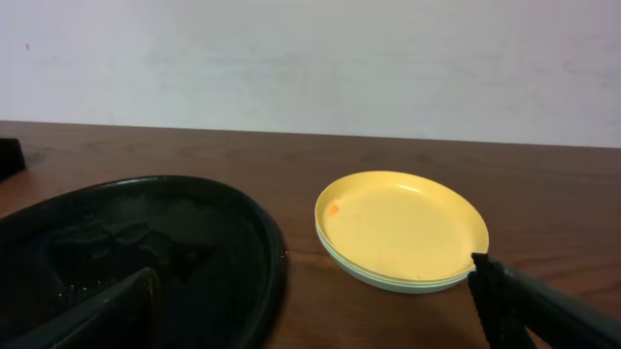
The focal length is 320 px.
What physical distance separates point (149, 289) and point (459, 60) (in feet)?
1.91

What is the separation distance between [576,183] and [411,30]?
34.4 cm

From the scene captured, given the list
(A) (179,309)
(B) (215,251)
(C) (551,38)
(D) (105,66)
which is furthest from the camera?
(D) (105,66)

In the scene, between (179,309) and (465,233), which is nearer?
(179,309)

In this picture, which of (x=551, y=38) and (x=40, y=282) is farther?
(x=551, y=38)

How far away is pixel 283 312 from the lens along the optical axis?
28.0 centimetres

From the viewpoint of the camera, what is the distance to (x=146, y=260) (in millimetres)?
334

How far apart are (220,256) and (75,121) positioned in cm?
58.7

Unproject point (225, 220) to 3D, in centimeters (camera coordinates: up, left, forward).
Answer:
(-5.8, 10.1, 38.6)

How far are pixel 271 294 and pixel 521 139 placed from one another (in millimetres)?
557

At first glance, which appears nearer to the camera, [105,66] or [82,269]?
[82,269]

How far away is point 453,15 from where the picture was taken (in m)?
0.50

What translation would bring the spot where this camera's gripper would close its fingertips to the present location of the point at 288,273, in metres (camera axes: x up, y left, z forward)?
(-0.067, 0.019, 0.225)

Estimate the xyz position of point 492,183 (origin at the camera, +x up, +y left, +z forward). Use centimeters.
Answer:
(-1.6, -27.5, 46.5)

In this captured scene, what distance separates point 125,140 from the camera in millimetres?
618

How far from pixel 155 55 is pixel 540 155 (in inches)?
28.27

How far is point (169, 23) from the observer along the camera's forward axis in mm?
554

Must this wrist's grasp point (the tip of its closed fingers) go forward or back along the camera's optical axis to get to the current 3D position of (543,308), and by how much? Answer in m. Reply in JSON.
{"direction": "back", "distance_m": 0.026}

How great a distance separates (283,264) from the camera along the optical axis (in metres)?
0.31

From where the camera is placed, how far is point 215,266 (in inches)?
12.78

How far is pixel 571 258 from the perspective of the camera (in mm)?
333

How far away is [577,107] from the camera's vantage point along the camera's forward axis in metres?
0.54

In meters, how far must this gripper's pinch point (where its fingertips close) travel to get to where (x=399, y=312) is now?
0.22

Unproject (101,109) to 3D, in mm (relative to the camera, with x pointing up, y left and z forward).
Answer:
(137, 439, 665)

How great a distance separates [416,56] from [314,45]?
176 mm

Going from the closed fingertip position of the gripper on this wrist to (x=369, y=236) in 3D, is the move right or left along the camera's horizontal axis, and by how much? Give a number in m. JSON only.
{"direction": "right", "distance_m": 0.070}

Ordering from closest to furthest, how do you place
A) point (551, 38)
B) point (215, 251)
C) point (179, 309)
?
point (179, 309)
point (215, 251)
point (551, 38)
